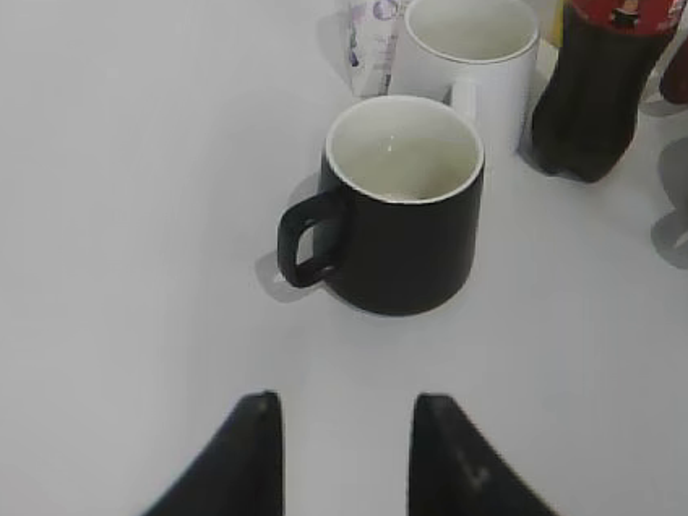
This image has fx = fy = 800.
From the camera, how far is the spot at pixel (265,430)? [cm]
10.4 centimetres
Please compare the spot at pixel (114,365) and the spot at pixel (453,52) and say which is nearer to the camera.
The spot at pixel (114,365)
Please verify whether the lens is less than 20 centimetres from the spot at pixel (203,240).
No
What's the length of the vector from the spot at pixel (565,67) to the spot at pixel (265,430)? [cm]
40.3 centimetres
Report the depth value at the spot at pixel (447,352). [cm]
41.4 centimetres
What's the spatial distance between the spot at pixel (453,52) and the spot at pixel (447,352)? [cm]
20.9 centimetres
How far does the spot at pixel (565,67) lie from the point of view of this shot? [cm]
45.9 centimetres
